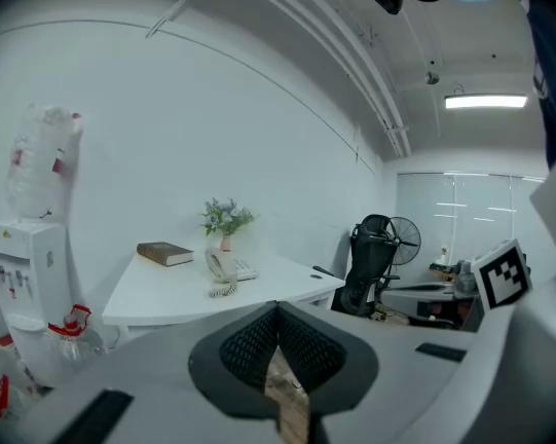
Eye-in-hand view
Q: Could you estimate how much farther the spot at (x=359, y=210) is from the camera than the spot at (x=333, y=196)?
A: Approximately 46.2 cm.
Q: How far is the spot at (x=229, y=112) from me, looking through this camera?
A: Approximately 89.6 cm.
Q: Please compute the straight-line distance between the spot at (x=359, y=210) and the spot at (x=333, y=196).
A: Approximately 74.3 cm.
